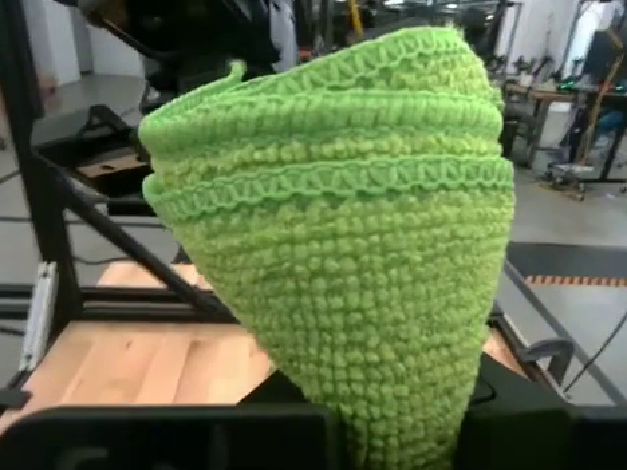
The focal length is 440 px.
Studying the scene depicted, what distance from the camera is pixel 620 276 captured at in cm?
269.7

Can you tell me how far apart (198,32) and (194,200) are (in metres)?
0.15

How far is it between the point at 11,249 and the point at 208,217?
9.611ft

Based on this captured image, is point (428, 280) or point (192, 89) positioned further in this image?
point (192, 89)

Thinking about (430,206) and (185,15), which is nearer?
(430,206)

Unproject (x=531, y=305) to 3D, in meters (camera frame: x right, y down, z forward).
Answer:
(1.214, 0.396, 2.343)

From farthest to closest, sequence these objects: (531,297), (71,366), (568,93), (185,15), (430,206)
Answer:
(568,93), (531,297), (71,366), (185,15), (430,206)

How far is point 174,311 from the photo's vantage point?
0.72 metres

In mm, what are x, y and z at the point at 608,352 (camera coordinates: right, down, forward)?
(1438, 574, 2012)

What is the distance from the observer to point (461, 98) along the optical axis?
0.06 metres

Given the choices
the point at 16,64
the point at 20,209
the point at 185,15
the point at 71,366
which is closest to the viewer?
the point at 185,15

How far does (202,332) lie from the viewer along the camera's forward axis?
2.311ft

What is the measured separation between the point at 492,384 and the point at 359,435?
21 millimetres

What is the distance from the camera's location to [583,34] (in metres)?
4.56

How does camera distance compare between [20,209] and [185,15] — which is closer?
[185,15]

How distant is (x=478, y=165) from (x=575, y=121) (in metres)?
5.01

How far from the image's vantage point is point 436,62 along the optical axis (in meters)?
0.06

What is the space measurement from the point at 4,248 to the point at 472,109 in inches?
117.51

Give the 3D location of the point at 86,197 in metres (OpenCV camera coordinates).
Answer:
(-0.322, -0.053, 0.637)

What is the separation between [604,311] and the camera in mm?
2324

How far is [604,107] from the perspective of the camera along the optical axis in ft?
12.95

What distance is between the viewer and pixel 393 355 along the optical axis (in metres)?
0.06

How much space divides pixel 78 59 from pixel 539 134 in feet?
17.19
